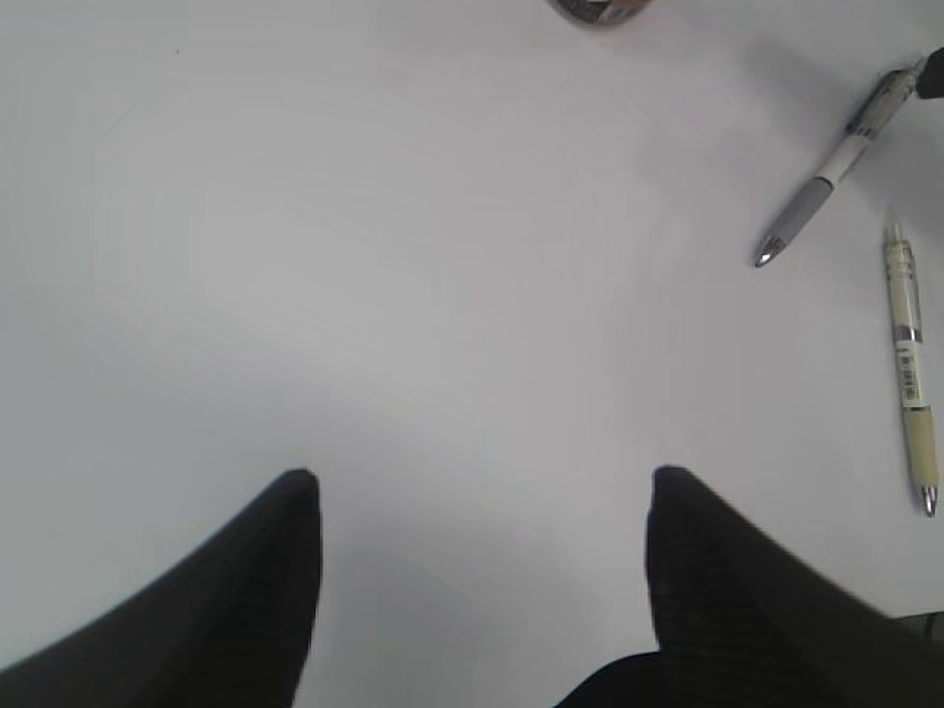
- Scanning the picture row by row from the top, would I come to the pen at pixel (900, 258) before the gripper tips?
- yes
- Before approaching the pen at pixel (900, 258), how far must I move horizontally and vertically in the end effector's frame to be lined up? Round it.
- 0.20 metres to the right; 0.02 metres down
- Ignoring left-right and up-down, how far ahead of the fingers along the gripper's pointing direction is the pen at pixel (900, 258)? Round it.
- 0.24 metres
